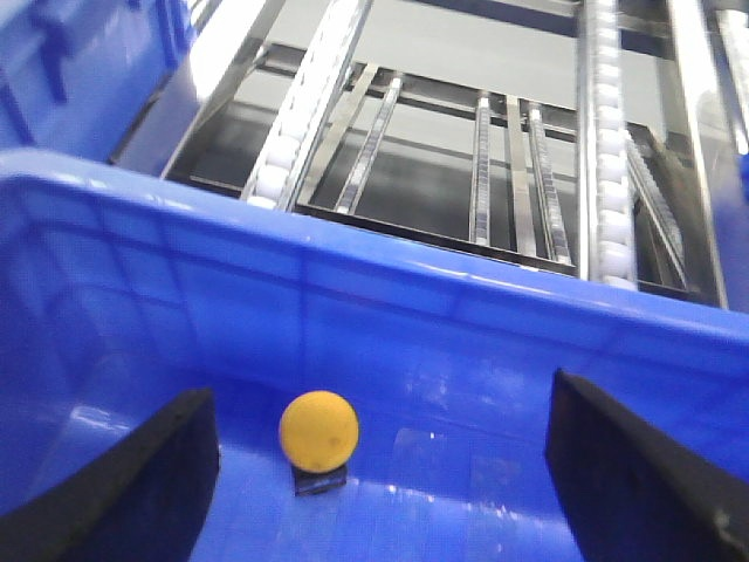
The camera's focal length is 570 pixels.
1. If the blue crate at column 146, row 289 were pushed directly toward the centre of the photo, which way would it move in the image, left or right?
right
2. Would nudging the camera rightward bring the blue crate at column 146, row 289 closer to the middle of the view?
no
